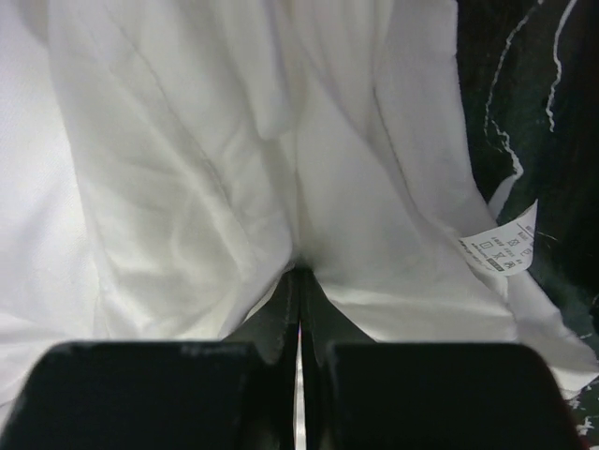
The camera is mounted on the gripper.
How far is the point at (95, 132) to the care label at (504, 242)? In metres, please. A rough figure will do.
0.14 metres.
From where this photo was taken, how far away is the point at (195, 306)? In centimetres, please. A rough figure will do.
15 centimetres.
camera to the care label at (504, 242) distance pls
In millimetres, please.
121 millimetres.
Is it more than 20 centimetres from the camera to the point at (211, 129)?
No.
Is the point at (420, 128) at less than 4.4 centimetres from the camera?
No.
